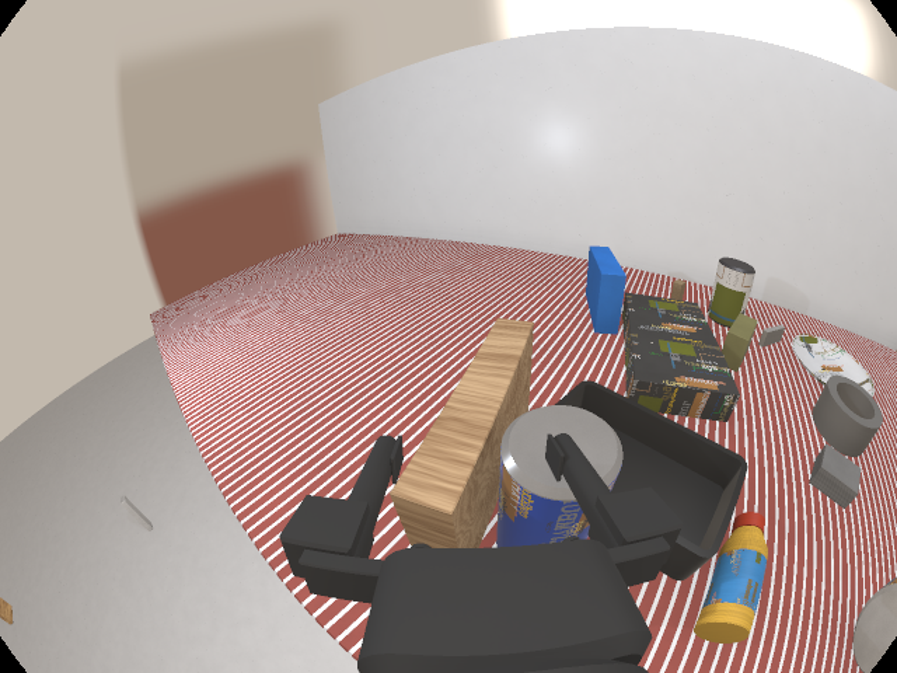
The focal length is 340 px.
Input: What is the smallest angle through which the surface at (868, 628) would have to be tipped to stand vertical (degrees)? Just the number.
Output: 0
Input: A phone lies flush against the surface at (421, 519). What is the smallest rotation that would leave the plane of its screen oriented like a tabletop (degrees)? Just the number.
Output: 90
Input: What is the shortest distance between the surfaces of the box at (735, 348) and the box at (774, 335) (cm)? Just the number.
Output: 4.0
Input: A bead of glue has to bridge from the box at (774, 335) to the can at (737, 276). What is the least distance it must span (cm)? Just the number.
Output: 5.5
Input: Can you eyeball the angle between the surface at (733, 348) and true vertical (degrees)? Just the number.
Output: 0
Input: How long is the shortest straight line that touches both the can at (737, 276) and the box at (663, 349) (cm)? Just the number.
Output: 5.6
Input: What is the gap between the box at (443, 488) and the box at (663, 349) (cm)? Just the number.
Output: 11.4
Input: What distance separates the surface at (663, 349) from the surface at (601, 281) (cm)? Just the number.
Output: 13.4
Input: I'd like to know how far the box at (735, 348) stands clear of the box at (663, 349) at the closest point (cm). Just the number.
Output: 1.8
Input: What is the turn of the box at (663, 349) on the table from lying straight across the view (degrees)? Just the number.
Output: 66
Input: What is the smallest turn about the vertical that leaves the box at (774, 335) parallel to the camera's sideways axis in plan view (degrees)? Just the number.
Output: 6
